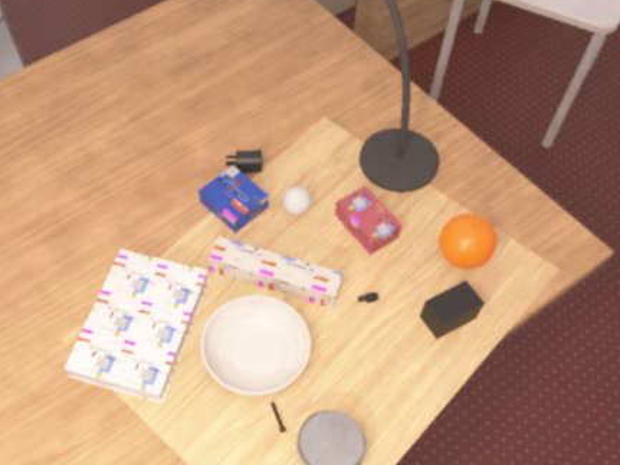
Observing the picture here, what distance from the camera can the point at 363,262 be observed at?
1.039 meters

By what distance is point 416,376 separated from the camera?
94.0cm

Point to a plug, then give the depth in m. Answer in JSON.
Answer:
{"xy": [246, 160], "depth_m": 1.097}

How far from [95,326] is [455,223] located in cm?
51.8

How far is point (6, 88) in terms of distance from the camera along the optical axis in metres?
1.216

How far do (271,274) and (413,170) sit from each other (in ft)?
0.981

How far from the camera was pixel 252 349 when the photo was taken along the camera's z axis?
37.31 inches

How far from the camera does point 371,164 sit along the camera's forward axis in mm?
1121

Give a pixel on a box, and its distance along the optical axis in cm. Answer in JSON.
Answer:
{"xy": [233, 199], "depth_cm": 105.6}

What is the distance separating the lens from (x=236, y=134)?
1.172 meters

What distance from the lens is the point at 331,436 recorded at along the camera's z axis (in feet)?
2.796

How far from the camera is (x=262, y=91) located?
4.036 ft

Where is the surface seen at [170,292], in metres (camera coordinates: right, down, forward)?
(-0.195, 0.085, 0.964)

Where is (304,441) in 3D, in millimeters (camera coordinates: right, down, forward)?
(-7, 256, 847)

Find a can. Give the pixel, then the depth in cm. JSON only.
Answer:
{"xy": [331, 447], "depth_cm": 84.5}

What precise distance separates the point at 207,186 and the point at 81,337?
30.0 centimetres

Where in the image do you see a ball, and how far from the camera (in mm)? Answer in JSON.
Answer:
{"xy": [297, 200], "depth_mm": 1050}
